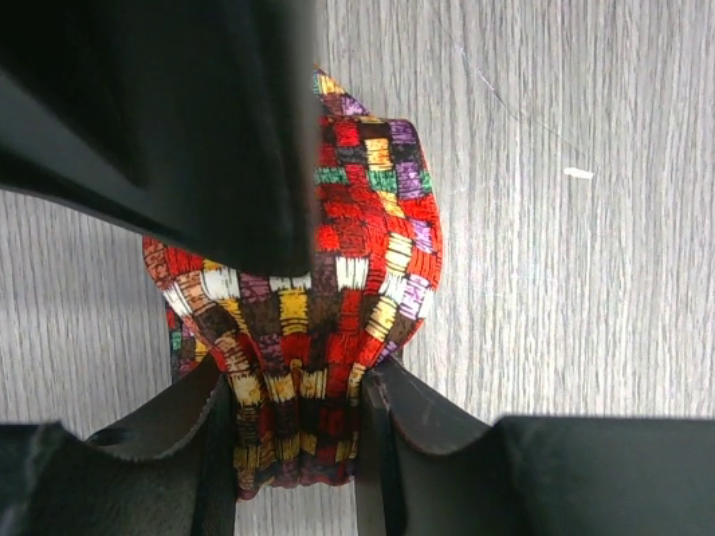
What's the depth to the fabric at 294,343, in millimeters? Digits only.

108

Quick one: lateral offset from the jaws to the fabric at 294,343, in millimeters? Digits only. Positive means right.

-1

